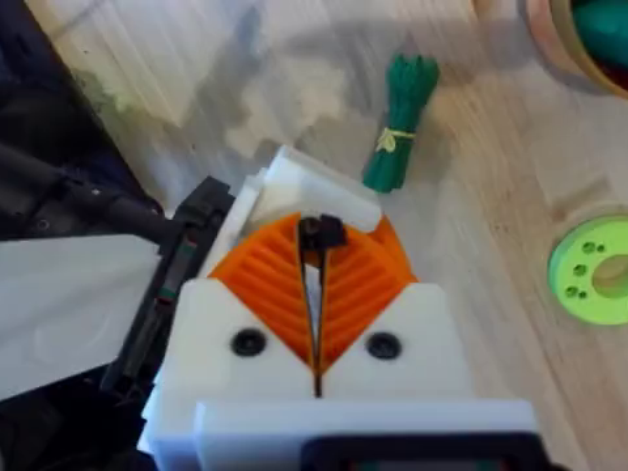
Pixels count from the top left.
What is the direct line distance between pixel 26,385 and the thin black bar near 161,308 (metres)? Around 0.056 m.
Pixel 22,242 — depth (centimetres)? About 16.5 cm.
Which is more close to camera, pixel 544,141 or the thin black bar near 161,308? The thin black bar near 161,308, by the look of it.
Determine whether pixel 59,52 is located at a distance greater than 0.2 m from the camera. Yes.
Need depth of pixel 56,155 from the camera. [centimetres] About 33.3 cm.
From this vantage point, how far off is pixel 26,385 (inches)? Somewhere near 6.7 in.
